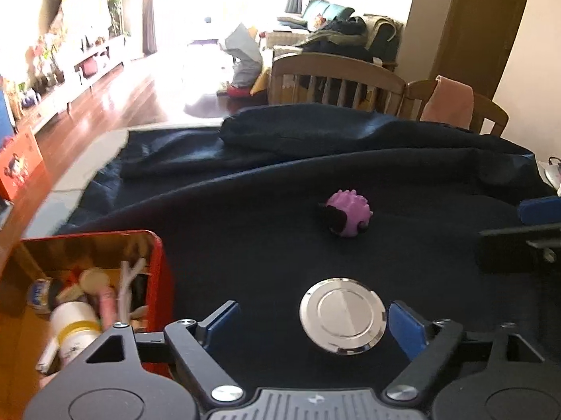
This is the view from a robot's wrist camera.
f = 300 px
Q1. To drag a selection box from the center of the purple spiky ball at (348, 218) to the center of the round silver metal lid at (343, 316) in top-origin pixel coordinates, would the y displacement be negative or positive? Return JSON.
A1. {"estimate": "positive"}

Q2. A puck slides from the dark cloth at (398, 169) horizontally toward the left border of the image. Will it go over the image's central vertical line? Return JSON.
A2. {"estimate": "yes"}

